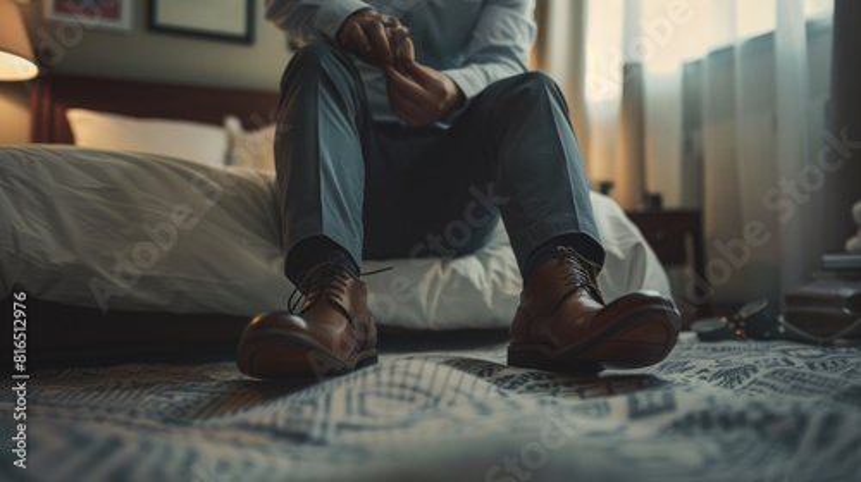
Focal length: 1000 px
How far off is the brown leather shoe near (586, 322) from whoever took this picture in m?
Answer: roughly 1.46m
